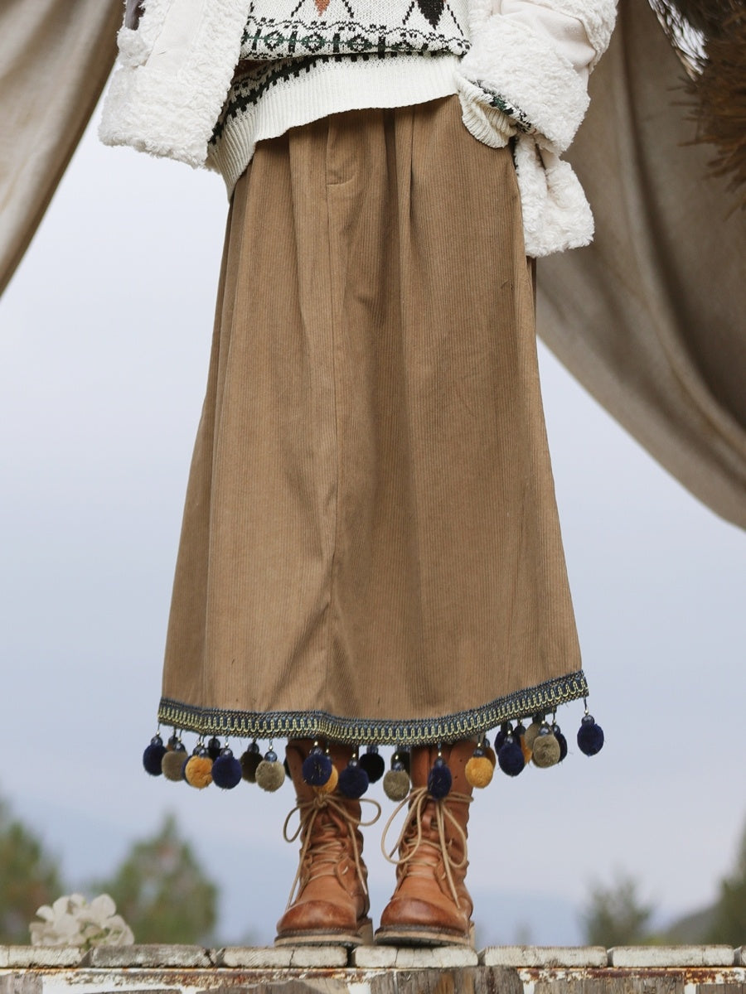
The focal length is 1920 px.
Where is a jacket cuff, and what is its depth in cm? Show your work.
Location: (527, 79)
Opposite edges: (477, 29), (577, 128)
Apparent size = √((577 − 477)² + (128 − 29)²) = 141 px
Actual size ≈ 16.2 cm
Distance from the camera = focal length × actual size ÷ apparent size = 1920 × 16.2 ÷ 141 = 220.6 cm
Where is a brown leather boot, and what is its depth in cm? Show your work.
Location: (326, 863)
Opposite edges: (308, 740), (330, 943)
Apparent size = √((330 − 308)² + (943 − 740)²) = 204 px
Actual size ≈ 23.0 cm
Distance from the camera = focal length × actual size ÷ apparent size = 1920 × 23.0 ÷ 204 = 216.5 cm
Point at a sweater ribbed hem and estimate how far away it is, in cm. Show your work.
Location: (330, 100)
Opposite edges: (209, 148), (457, 56)
Apparent size = √((457 − 209)² + (148 − 56)²) = 265 px
Actual size ≈ 30.8 cm
Distance from the camera = focal length × actual size ÷ apparent size = 1920 × 30.8 ÷ 265 = 223.2 cm
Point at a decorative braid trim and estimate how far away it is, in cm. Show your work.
Location: (370, 726)
Opposite edges: (164, 724), (585, 694)
Apparent size = √((585 − 164)² + (724 − 694)²) = 422 px
Actual size ≈ 47.4 cm
Distance from the camera = focal length × actual size ÷ apparent size = 1920 × 47.4 ÷ 422 = 215.7 cm
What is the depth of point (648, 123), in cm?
326.3
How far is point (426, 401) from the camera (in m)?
2.239
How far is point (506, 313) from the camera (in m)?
2.270
